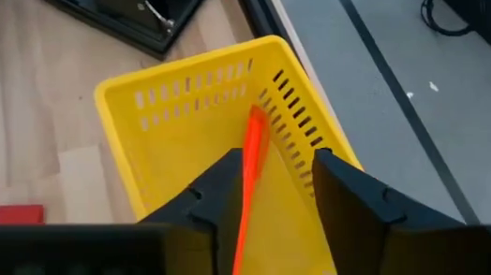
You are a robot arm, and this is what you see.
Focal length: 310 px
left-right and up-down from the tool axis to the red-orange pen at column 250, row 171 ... left by 1.2 centimetres / down by 5.0 centimetres
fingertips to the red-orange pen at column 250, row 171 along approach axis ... 7.3 centimetres
